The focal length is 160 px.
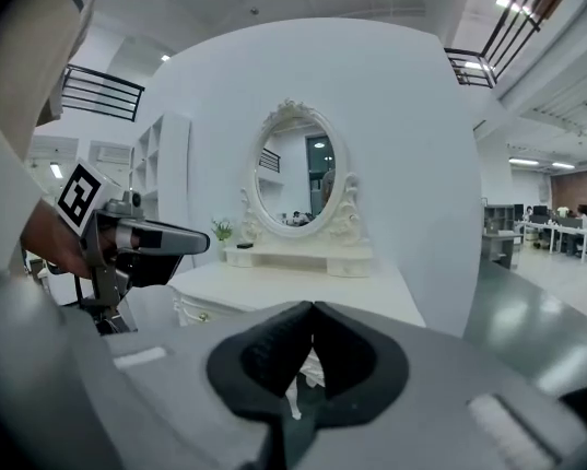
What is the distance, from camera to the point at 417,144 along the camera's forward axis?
0.546m

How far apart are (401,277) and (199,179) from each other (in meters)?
1.448

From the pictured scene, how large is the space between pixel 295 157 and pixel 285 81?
1.707 feet

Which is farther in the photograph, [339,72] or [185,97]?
[185,97]

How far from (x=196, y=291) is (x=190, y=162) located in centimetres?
114.6

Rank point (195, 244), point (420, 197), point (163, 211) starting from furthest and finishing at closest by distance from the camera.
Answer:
point (163, 211) → point (420, 197) → point (195, 244)

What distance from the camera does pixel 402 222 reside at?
2.077 feet

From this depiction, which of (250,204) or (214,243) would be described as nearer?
(250,204)

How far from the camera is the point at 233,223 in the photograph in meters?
1.005

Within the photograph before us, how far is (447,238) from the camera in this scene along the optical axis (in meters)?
0.552

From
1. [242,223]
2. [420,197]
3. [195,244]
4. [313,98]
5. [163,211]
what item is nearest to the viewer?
[195,244]

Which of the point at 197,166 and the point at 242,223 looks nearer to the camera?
the point at 242,223

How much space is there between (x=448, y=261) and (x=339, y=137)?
77.4 centimetres

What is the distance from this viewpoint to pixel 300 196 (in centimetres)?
83.8

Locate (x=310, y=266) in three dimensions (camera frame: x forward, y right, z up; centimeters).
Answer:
(75.7, 7.9, -14.5)

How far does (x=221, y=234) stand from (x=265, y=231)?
263mm

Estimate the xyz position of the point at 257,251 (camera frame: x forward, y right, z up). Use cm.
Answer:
(81.2, -17.7, -8.4)

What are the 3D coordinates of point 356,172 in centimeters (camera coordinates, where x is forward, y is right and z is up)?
(68.6, 28.8, 28.8)

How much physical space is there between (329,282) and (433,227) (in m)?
0.519

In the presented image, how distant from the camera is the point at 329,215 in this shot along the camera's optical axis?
73.2cm

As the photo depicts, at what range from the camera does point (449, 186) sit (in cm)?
51.4

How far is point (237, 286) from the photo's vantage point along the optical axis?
2.062ft

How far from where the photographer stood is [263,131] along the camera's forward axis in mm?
809
